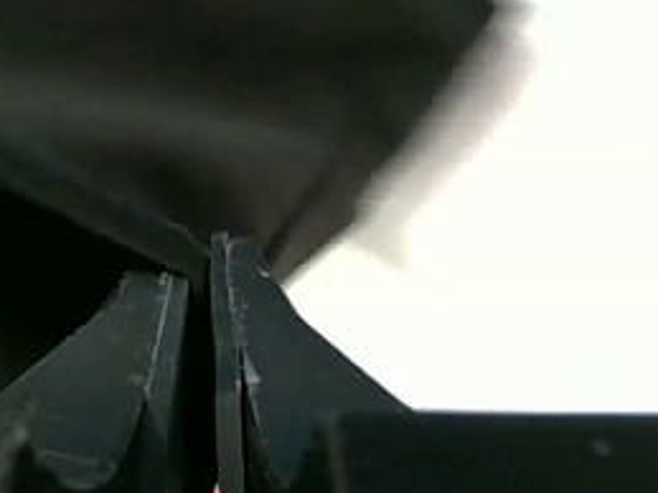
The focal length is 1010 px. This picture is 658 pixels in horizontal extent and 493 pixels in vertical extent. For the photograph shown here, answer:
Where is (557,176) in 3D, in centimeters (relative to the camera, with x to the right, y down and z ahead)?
(5.6, -1.8, 25.6)

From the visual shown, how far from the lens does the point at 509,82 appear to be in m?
0.27

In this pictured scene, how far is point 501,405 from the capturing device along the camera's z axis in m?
0.25

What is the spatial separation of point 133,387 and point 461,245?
178mm

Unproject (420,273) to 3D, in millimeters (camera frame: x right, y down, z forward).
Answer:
(23, 6, 264)

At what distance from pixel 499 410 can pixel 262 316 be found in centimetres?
15.3

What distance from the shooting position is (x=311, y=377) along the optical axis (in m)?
0.09

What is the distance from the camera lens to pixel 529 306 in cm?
25.2

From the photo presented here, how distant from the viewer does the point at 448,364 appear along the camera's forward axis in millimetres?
256

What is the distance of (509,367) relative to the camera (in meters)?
0.25

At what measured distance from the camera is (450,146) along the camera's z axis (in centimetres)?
26.7

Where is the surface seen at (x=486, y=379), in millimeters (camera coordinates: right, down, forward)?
(37, 31, 252)

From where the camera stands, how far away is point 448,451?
39 mm

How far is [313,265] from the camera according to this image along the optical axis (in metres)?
0.27
